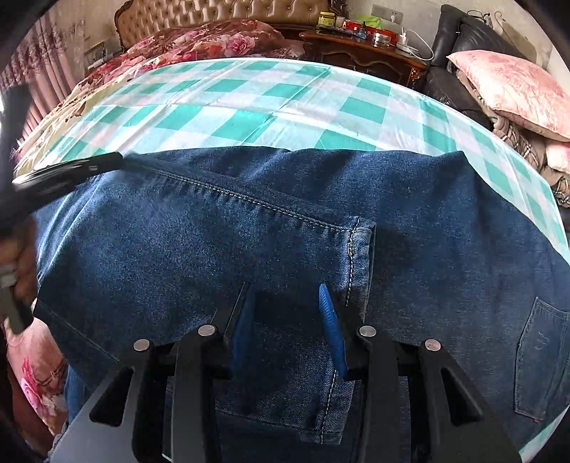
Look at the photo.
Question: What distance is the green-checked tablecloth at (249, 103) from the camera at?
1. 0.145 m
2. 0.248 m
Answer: 2.

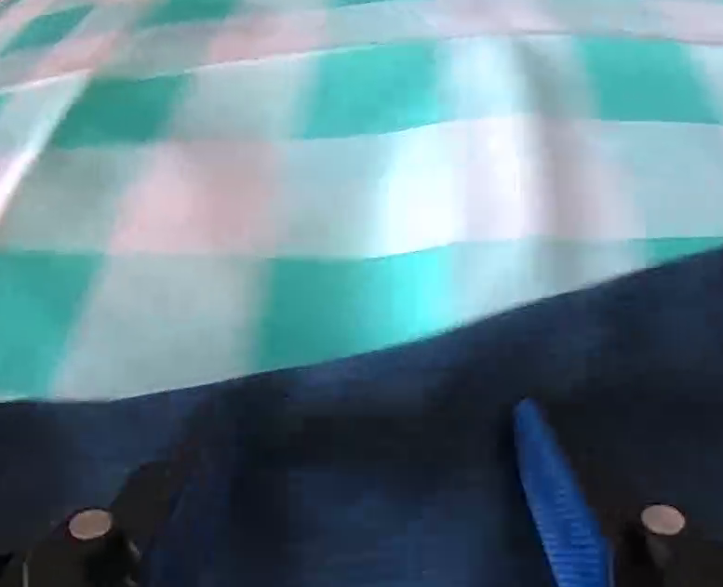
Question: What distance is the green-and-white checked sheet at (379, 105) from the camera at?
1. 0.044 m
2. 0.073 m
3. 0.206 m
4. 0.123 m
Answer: 3.

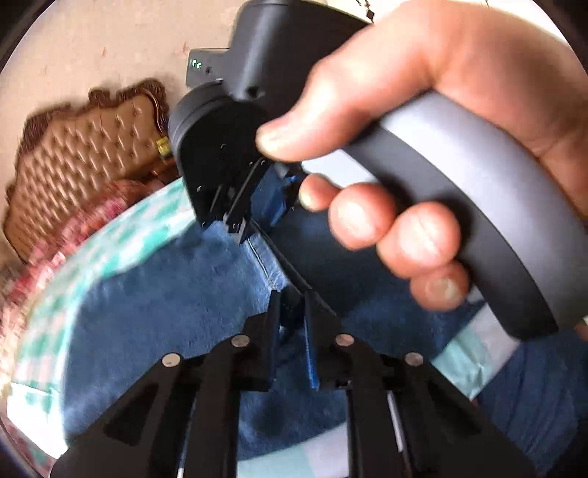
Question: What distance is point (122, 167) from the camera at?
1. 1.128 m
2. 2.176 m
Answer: 1.

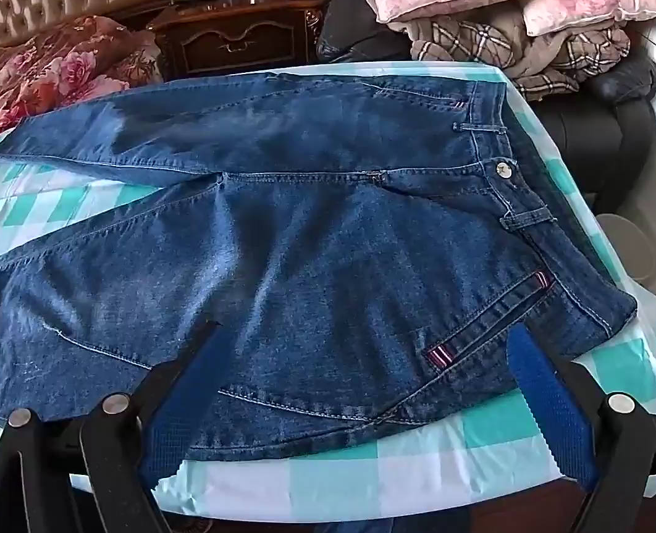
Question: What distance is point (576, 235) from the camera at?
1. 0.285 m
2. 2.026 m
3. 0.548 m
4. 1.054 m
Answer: 1.

